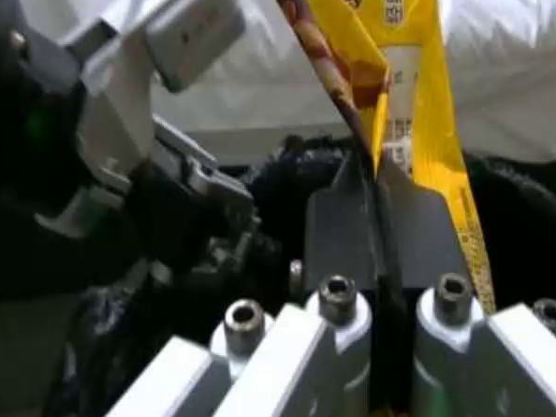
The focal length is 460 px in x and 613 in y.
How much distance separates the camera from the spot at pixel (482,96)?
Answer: The depth of the spot at pixel (482,96) is 0.702 m.
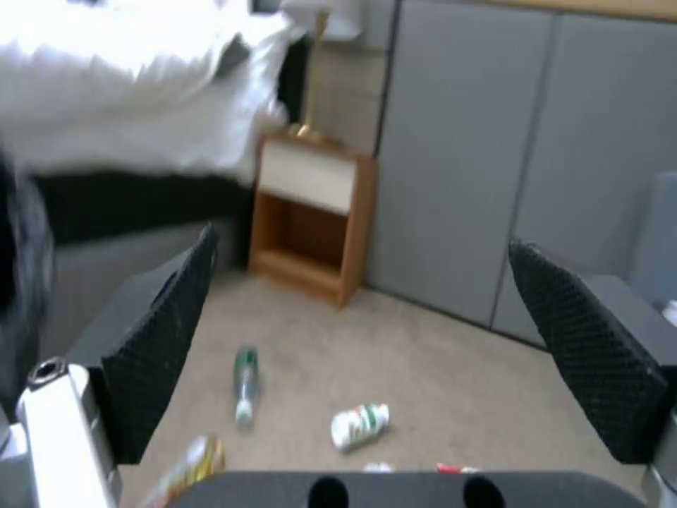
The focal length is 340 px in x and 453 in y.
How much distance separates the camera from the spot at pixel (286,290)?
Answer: The depth of the spot at pixel (286,290) is 1.302 m.
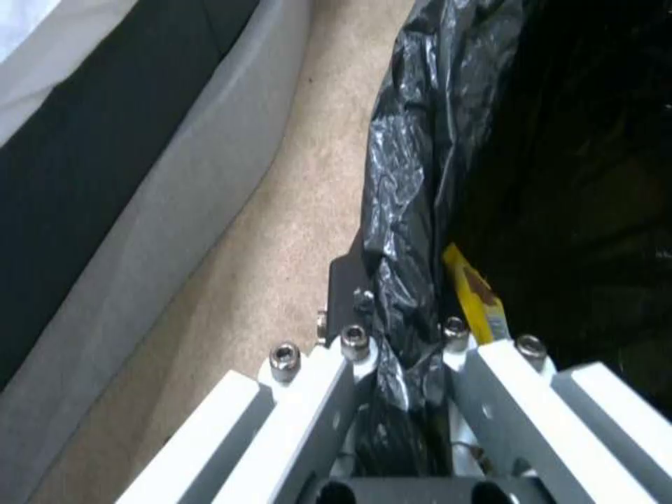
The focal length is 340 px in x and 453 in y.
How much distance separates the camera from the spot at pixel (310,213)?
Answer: The depth of the spot at pixel (310,213) is 0.607 m.
